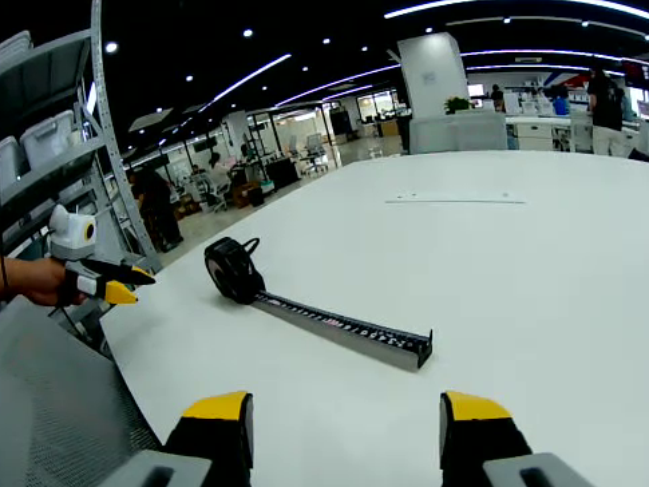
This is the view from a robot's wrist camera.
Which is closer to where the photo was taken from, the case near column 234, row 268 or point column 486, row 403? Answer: point column 486, row 403
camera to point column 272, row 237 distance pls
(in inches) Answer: around 23.2 in
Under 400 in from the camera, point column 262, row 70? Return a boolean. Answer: true
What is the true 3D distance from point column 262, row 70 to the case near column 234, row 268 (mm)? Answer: around 5370 mm
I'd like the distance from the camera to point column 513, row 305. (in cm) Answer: around 22.1 cm
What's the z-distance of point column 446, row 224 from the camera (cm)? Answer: around 42.2 cm
